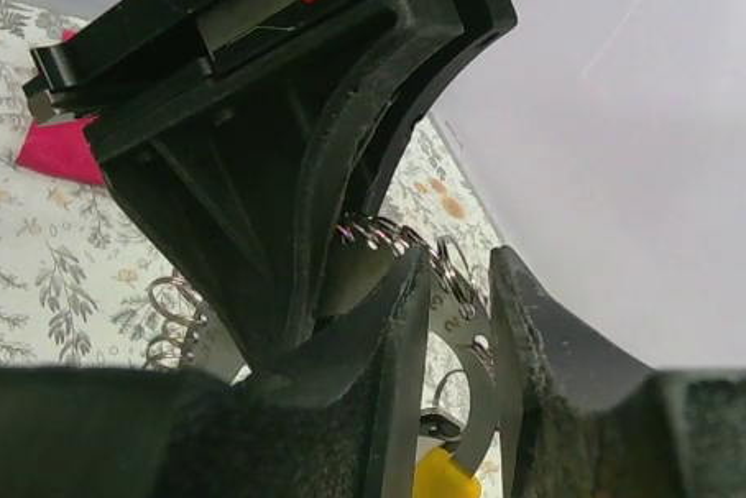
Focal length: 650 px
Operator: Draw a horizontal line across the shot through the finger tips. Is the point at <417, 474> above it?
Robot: no
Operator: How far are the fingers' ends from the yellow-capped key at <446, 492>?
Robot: 6.0 centimetres
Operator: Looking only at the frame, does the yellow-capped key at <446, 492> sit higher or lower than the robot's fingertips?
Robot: lower
